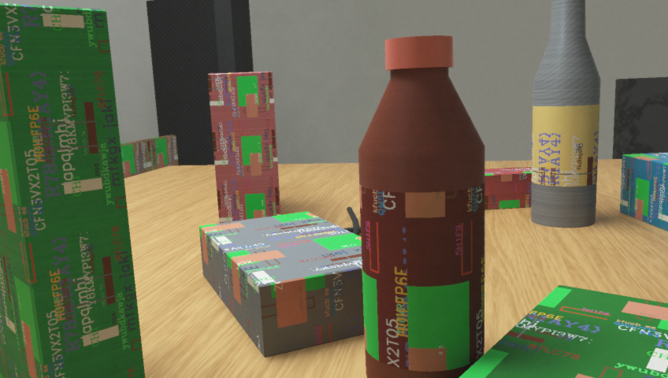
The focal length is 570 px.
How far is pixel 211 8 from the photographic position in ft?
8.603

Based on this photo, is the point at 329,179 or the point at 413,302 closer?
the point at 413,302

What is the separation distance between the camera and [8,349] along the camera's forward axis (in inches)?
10.36

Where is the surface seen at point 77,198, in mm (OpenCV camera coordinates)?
(-101, 4, 225)

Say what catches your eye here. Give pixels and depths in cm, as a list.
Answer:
- box (287, 279): 30.6 cm
- bottle (422, 220): 24.1 cm

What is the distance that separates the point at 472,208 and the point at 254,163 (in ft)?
1.004

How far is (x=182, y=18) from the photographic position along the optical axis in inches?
104.70

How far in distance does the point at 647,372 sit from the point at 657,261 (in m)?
0.232

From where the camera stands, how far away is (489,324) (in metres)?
0.335

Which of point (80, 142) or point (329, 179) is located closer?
point (80, 142)

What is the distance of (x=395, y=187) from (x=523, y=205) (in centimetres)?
43.8

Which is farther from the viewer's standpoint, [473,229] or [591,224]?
[591,224]

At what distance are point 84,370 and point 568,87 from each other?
460 mm

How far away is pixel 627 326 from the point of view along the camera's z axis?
28.0 centimetres

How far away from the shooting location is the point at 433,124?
0.787 feet

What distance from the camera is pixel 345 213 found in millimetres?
648

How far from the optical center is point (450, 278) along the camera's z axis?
9.70 inches

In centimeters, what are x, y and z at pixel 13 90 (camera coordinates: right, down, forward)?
(-11.5, -3.5, 20.6)
